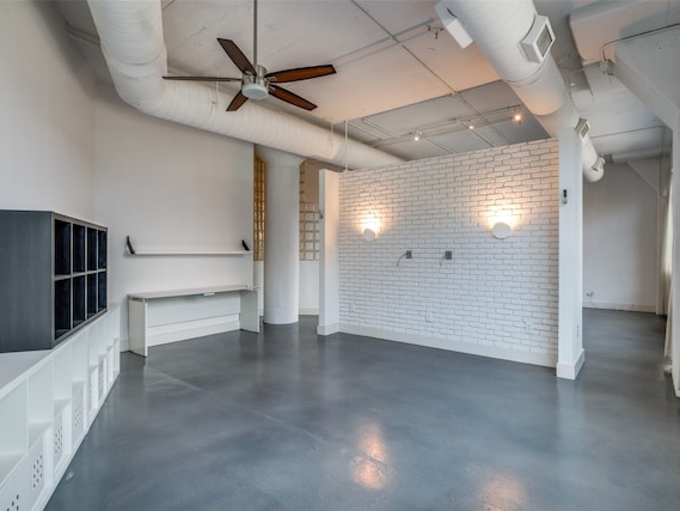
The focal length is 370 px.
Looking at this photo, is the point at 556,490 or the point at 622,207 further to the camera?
the point at 622,207

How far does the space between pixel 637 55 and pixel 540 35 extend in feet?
4.71

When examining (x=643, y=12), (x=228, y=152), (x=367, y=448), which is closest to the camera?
(x=367, y=448)

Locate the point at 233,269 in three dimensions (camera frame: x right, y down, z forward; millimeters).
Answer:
(-1937, 261, 6609)

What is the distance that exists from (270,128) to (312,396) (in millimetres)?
3798

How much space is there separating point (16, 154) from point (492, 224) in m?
5.00

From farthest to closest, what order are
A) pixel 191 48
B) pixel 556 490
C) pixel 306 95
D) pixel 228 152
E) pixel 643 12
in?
pixel 228 152 → pixel 306 95 → pixel 191 48 → pixel 643 12 → pixel 556 490

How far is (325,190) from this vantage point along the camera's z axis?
6.30m

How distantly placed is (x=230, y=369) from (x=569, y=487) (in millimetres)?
3452

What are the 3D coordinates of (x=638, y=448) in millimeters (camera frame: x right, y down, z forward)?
(2128, 1373, 2670)

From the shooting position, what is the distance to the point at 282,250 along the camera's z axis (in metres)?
7.22

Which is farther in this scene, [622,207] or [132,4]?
[622,207]

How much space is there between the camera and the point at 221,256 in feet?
21.1

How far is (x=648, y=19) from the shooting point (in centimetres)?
342

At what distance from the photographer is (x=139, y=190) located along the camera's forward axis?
5.32 m

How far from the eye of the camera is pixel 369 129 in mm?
7217

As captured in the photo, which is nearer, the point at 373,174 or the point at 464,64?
the point at 464,64

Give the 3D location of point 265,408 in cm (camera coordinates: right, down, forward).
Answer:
(-67, 137, 326)

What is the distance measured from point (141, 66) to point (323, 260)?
12.3ft

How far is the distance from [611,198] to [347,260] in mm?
7501

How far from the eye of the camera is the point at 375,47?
4.23 metres

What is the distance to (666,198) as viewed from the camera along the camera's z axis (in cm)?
843

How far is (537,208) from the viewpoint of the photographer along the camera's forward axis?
4642mm
